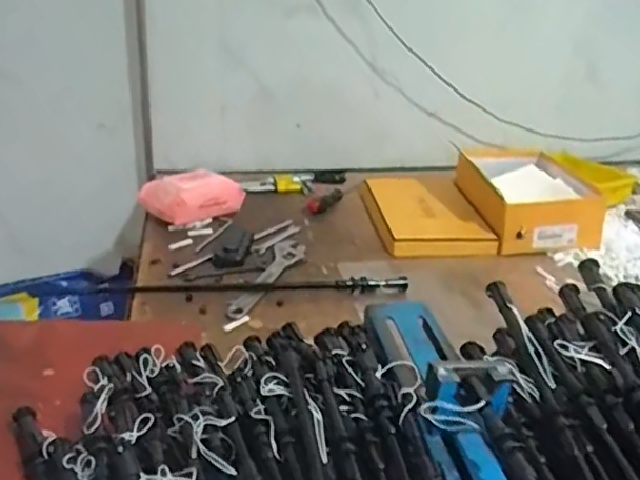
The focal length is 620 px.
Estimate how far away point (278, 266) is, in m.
0.983
